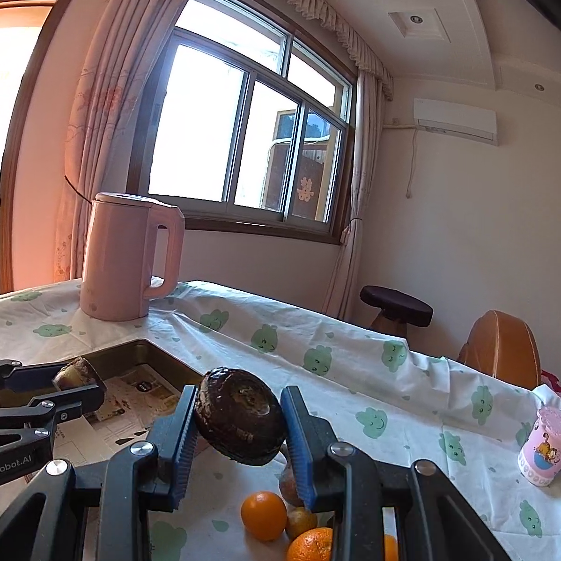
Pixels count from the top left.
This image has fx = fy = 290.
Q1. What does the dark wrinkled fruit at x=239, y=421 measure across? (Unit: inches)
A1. 1.4 inches

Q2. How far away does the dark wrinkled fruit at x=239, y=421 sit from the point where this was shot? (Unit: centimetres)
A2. 9.4 centimetres

